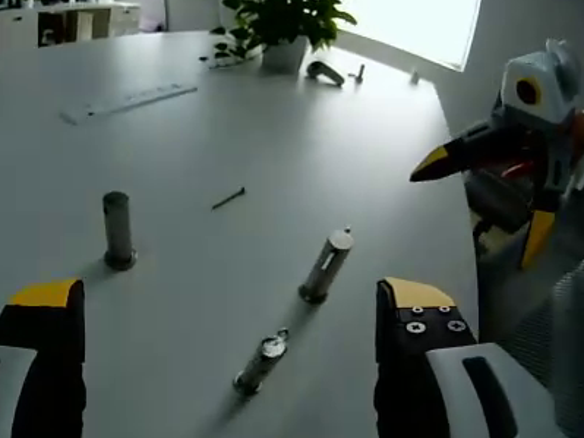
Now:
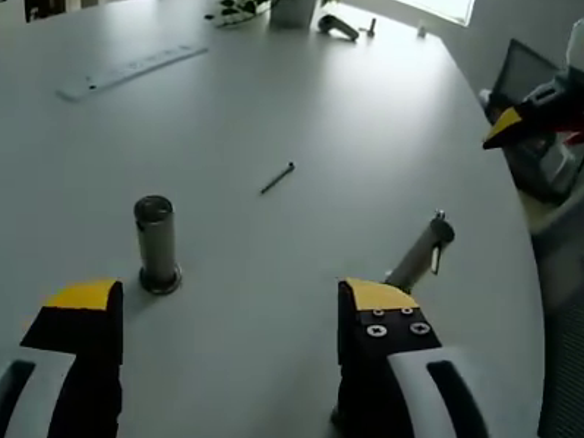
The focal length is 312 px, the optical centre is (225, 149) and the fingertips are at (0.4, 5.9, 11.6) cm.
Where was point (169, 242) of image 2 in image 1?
[125, 226]
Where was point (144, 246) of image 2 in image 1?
[108, 228]
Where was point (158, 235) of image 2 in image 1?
[118, 218]
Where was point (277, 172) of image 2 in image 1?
[230, 193]
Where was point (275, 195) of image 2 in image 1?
[226, 212]
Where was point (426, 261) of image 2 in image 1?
[330, 268]
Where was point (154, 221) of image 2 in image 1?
[115, 208]
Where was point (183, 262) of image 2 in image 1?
[139, 249]
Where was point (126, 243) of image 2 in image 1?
[100, 233]
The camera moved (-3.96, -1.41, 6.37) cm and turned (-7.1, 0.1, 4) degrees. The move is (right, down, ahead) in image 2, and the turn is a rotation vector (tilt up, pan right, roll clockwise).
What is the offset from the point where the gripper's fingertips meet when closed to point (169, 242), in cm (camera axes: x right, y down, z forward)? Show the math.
Same point in image 1: (125, 226)
Lens distortion: small
Corrected for the turn = (125, 226) rotated by (7.1, -0.1, -4) degrees = (131, 193)
Disparity in y = 193 - 242 = -49 px
Pixels from centre = 193 - 149 = 44 px
Depth = (focal length * move down - pixels from centre * move ahead) / disparity = (312 * (-1.41) - 44 * 6.37) / (-49) = (-439.92 - 280.28) / (-49) = -720.2 / (-49) = 14.7 cm
Right of the camera: about -2.8 cm
Down from the camera: about 4.6 cm
From the fingertips = (right, down, depth) - fingertips = (-2.8, 4.6, 14.7) - (0.4, 5.9, 11.6) = (-3.2, -1.3, 3.1) cm
Between the fingers? no
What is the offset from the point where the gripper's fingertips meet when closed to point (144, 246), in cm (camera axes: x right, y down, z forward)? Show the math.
Same point in image 1: (108, 228)
Lens distortion: small
Corrected for the turn = (108, 228) rotated by (7.1, -0.1, -4) degrees = (115, 196)
Disparity in y = 196 - 246 = -50 px
Pixels from centre = 196 - 149 = 47 px
Depth = (focal length * move down - pixels from centre * move ahead) / disparity = (312 * (-1.41) - 47 * 6.37) / (-50) = (-439.92 - 299.39) / (-50) = -739.31 / (-50) = 14.8 cm
Right of the camera: about -4.1 cm
Down from the camera: about 4.9 cm
From the fingertips = (right, down, depth) - fingertips = (-4.1, 4.9, 14.8) - (0.4, 5.9, 11.6) = (-4.5, -1.0, 3.2) cm
Between the fingers? no
